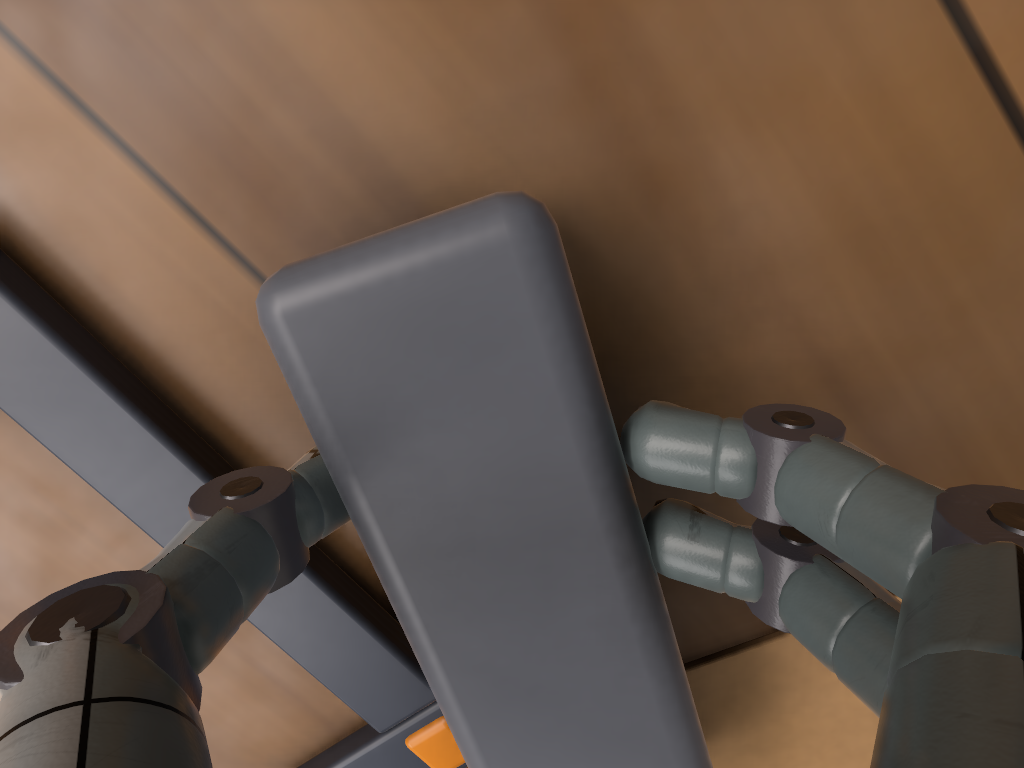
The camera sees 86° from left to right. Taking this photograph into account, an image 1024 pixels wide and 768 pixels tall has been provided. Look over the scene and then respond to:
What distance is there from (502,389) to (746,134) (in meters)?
0.075

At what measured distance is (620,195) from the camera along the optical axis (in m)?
0.118

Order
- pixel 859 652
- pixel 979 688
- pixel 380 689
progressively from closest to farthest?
pixel 979 688
pixel 859 652
pixel 380 689

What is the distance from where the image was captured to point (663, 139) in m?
0.114

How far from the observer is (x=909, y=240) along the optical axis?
120 millimetres

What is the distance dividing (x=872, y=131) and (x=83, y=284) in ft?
0.571

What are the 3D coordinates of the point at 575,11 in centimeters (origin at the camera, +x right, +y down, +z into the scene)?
(1.2, -7.2, 10.7)

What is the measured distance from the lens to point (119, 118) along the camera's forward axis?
0.114 m

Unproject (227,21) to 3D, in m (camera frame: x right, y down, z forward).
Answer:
(-0.056, -0.071, 0.108)

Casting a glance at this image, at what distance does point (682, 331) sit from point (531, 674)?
0.081 m

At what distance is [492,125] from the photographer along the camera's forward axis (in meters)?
0.113

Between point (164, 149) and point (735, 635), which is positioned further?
point (735, 635)

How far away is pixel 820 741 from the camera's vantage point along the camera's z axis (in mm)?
165

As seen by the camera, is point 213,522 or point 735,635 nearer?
point 213,522

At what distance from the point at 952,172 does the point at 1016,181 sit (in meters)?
0.014

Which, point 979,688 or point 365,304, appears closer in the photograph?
point 979,688

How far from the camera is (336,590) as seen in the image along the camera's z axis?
142 mm

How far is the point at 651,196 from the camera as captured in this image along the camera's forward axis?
118mm

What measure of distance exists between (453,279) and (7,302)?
0.333 ft

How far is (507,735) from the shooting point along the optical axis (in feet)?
0.389

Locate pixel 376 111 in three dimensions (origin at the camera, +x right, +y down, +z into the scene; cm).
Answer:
(-2.8, -5.6, 11.3)

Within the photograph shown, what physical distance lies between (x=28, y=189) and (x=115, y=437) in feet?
0.184

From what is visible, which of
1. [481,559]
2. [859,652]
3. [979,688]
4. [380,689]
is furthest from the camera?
[380,689]
